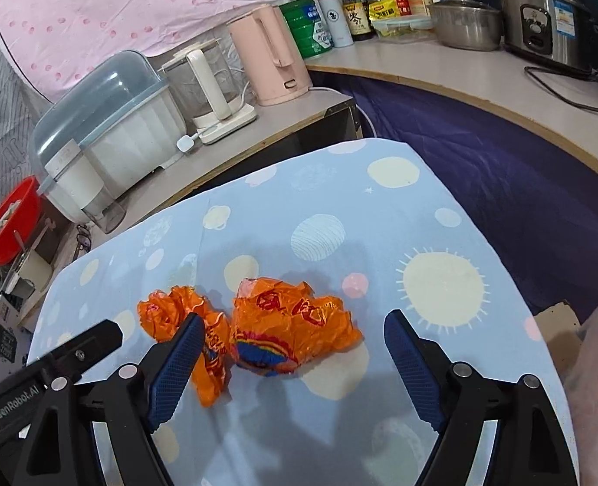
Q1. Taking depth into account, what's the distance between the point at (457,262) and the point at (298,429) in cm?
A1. About 15.8 centimetres.

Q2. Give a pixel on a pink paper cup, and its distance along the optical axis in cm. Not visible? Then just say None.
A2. None

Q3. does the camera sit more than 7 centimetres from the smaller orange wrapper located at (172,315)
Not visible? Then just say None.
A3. Yes.

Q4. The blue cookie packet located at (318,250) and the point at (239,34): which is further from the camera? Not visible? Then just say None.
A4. None

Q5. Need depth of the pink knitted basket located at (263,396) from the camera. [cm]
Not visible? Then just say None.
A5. None

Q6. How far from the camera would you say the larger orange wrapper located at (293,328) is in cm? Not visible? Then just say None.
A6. About 13.6 centimetres.

